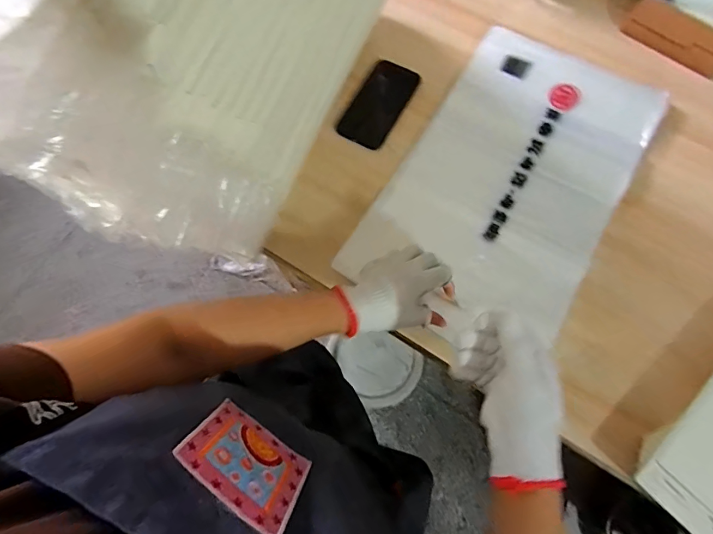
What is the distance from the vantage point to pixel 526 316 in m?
0.543

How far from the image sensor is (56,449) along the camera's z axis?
21.4 cm

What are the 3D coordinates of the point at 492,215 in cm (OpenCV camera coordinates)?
(19.0, -7.2, 60.9)

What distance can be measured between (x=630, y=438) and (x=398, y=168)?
0.457 meters

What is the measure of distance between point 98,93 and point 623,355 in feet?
2.025

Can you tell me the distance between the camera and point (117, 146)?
0.887ft

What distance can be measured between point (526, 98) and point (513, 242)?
9.24 inches

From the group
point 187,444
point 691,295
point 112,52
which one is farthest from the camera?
point 691,295

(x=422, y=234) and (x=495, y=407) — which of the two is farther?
(x=422, y=234)

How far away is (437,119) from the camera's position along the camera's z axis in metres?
0.659

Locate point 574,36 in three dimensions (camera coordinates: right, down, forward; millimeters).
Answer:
(353, -373, 704)

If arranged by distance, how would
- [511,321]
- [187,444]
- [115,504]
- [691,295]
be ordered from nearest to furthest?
[115,504], [187,444], [511,321], [691,295]

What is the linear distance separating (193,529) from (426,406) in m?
1.177

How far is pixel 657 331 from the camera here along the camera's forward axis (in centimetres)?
55.7

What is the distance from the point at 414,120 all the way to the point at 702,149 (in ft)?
1.365

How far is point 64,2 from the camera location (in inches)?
8.22

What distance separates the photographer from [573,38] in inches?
27.70

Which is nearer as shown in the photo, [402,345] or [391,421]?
[402,345]

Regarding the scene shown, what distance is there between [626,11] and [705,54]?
134mm

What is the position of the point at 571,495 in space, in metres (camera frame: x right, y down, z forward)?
(0.660, 0.700, 1.336)

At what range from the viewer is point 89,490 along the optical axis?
206mm

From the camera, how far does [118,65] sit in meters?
0.247

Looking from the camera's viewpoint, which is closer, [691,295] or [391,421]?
[691,295]
